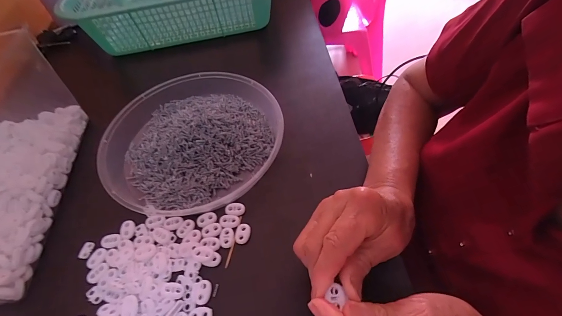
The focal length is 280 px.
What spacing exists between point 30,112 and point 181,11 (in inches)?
11.24

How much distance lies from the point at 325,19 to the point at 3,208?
1.005 metres

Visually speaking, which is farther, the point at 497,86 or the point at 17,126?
the point at 17,126

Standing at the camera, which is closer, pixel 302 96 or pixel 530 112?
pixel 530 112

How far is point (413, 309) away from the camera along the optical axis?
19.0cm

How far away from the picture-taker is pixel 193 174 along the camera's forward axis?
350mm

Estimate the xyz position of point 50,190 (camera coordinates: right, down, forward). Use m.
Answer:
(-0.290, 0.041, 0.352)

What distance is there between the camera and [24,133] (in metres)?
0.413

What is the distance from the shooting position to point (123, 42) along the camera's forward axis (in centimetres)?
51.6

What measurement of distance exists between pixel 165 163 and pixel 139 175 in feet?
0.131

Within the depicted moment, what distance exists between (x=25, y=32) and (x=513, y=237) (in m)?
0.549

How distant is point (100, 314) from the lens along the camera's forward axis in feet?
0.893

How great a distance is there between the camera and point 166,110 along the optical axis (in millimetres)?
435

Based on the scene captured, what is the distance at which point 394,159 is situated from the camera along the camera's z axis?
29.3 cm

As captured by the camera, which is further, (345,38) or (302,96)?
(345,38)

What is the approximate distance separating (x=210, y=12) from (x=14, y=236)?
16.74 inches

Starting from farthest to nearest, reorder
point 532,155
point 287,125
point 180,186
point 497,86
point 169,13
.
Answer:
point 169,13, point 287,125, point 180,186, point 497,86, point 532,155

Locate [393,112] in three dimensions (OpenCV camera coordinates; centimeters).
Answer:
(13.6, -5.5, 33.9)

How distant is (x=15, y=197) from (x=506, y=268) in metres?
0.502

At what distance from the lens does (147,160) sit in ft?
1.239

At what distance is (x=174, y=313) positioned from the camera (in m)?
0.270

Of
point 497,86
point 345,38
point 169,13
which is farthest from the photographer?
point 345,38

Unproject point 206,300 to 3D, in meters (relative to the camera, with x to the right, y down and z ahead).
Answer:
(-0.073, 0.140, 0.276)
